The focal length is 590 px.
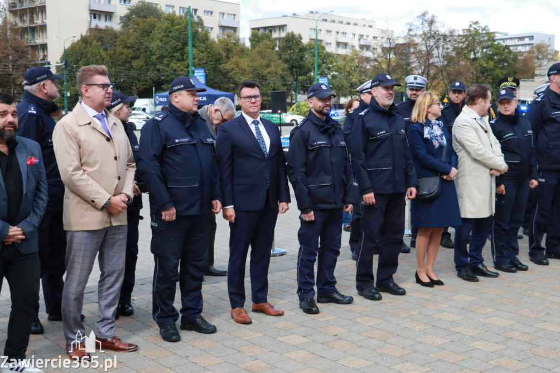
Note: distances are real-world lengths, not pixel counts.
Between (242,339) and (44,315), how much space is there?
2089mm

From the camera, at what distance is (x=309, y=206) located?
5.84 m

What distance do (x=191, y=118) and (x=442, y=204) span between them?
3153 mm

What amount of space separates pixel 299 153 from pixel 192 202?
129cm

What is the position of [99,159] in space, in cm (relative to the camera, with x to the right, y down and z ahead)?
(-146, -21, 475)

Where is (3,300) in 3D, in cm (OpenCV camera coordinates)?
(-299, 123, 635)

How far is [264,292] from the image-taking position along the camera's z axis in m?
5.89

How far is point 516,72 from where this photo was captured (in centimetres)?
6089

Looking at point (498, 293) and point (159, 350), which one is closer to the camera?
point (159, 350)

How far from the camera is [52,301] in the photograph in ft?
18.3

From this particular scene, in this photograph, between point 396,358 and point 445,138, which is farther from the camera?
point 445,138

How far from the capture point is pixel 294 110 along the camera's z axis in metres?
48.4

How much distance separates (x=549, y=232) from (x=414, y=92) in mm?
2758

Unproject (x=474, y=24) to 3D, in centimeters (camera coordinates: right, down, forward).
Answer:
(1896, -1576, 5715)

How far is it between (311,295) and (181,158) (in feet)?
6.47

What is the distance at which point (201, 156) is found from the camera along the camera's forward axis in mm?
5231

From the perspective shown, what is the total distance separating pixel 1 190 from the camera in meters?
4.18

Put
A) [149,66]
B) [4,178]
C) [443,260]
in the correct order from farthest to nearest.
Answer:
[149,66]
[443,260]
[4,178]

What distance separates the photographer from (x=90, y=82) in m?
4.83

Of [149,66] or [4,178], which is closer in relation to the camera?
[4,178]

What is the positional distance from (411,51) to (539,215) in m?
42.9

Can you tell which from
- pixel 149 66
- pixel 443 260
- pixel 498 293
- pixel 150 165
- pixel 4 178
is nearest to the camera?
pixel 4 178

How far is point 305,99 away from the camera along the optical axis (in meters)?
47.5
